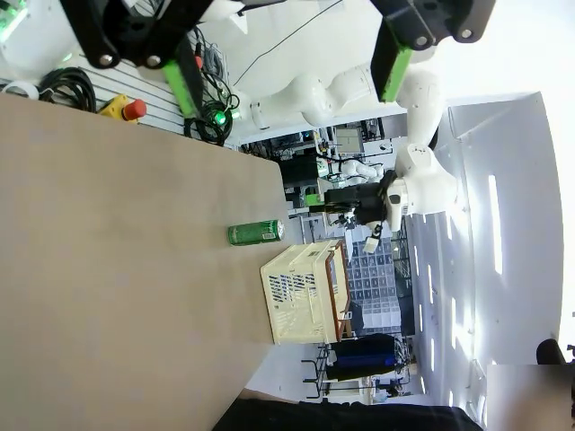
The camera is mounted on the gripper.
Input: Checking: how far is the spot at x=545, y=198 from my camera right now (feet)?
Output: Around 7.0 ft
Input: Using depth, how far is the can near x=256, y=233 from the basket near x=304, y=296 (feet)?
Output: Around 1.0 ft
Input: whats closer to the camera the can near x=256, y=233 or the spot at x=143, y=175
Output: The spot at x=143, y=175
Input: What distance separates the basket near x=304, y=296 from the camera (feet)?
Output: Around 3.1 ft
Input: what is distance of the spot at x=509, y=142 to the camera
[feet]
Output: Around 8.4 ft
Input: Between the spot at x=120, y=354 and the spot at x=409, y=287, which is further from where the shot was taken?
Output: The spot at x=409, y=287
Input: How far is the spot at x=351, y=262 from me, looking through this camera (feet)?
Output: Around 19.0 ft
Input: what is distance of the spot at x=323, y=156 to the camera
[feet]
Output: Around 10.1 ft
